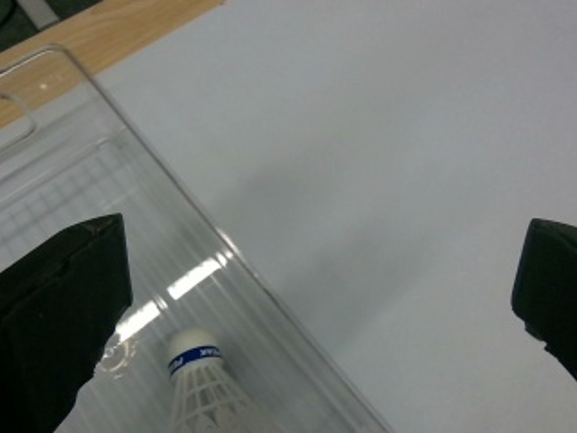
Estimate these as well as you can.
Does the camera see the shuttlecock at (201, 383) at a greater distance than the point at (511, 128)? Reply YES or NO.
NO.
